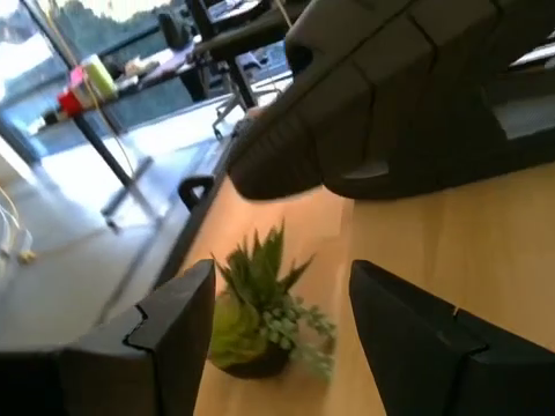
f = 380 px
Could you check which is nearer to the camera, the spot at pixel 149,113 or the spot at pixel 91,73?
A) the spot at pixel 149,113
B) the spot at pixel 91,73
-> B)
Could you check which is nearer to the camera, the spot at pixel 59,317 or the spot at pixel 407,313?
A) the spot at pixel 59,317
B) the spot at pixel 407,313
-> B)
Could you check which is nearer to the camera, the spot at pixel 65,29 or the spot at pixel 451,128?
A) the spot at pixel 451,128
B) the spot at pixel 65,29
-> A)
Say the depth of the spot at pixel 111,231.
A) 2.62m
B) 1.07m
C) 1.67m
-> A)
